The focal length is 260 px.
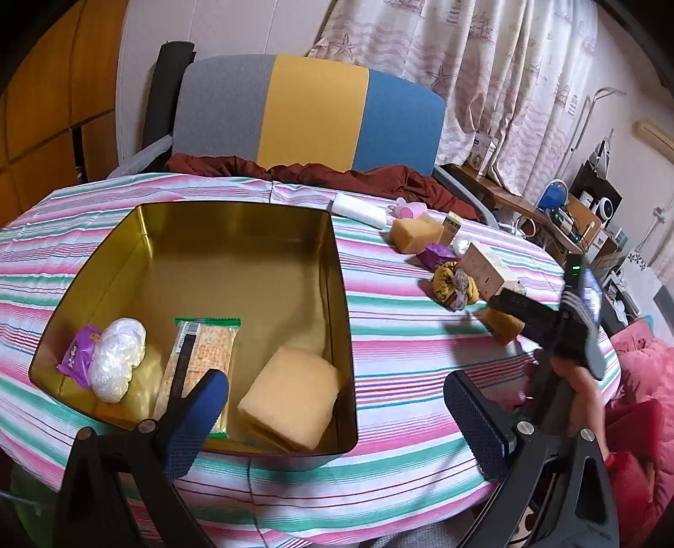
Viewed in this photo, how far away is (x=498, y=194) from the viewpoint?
91.0cm

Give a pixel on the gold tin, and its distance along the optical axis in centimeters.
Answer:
(236, 236), 32.8 centimeters

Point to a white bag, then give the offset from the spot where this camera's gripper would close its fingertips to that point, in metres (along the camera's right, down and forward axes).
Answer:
(116,358), offset (-0.167, 0.015, 0.010)

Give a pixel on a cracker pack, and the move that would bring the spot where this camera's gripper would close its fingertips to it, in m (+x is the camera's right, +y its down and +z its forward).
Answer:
[198, 363], offset (-0.102, 0.017, 0.040)

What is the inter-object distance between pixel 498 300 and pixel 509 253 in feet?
1.298

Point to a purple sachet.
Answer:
[78, 356]

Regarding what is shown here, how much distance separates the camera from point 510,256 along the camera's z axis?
1.720 feet

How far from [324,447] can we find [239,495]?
0.249 feet

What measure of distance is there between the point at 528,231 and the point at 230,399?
1.490 m

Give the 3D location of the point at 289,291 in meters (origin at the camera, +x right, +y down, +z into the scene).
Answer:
(-0.050, -0.003, 0.283)

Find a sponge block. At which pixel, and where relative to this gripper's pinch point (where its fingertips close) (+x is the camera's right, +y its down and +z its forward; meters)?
(291, 396), offset (-0.028, 0.031, 0.024)

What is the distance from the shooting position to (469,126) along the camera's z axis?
3.305 ft

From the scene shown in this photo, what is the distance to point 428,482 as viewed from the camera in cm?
16.4

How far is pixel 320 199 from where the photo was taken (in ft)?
1.500

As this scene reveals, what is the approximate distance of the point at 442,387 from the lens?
0.233 m

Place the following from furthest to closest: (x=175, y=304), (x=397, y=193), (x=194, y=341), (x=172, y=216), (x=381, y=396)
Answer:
(x=397, y=193) → (x=172, y=216) → (x=175, y=304) → (x=381, y=396) → (x=194, y=341)

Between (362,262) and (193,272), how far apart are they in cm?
21.9

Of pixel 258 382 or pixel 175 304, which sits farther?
pixel 175 304

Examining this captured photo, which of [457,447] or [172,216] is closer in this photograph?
[457,447]

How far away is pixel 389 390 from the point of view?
0.222 meters

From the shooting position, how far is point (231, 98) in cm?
71.2

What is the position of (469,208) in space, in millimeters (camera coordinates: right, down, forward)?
(444, -283, 738)
